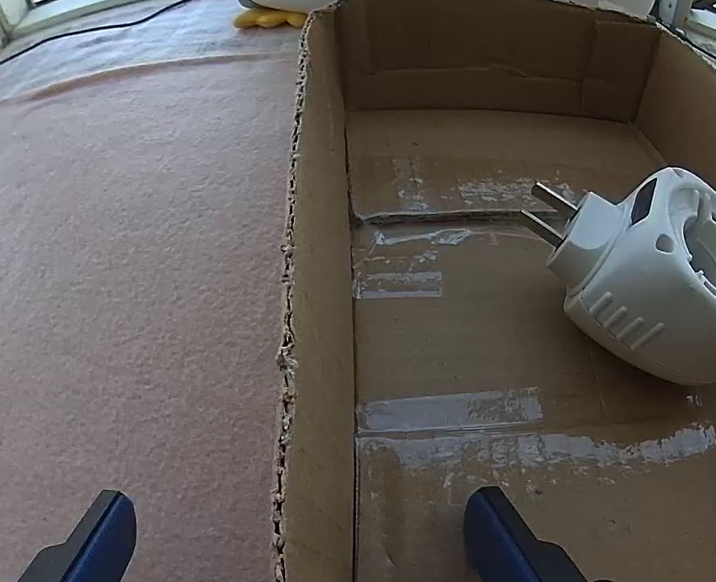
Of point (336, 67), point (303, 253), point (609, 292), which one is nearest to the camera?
point (303, 253)

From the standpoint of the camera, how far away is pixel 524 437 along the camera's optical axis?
13.0cm

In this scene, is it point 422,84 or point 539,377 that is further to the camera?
point 422,84

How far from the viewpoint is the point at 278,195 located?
0.199 m

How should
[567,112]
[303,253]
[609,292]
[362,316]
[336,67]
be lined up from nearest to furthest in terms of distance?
[303,253] < [609,292] < [362,316] < [336,67] < [567,112]

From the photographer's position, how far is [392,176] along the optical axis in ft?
0.636

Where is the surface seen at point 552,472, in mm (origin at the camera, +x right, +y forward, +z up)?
(55, 123, -48)

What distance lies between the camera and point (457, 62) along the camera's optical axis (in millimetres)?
213

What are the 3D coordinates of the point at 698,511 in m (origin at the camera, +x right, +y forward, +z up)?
(0.105, 0.112, -0.060)

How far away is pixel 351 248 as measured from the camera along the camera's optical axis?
17.4cm

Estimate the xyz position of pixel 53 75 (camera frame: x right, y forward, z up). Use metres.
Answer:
(-0.236, 0.320, 0.186)

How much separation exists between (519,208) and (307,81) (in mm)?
92

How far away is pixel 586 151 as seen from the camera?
208mm

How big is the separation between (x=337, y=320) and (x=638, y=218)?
3.46 inches

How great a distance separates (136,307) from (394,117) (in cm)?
14.1

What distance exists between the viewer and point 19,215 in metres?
0.209

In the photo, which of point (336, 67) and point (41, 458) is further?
point (336, 67)

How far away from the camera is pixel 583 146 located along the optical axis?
210 mm

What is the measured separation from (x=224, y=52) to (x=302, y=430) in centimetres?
29.5

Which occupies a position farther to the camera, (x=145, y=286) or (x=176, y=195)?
(x=176, y=195)

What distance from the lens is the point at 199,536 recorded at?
11.9cm

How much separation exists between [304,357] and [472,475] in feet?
0.217

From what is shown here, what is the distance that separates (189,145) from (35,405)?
14.3cm
